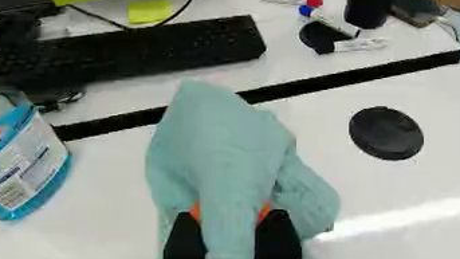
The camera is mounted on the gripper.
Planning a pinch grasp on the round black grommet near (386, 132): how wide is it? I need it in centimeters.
9.2

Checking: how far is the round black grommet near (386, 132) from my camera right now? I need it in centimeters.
41.3

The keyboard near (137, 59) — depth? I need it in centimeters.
50.0

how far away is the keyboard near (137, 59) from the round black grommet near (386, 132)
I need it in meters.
0.376

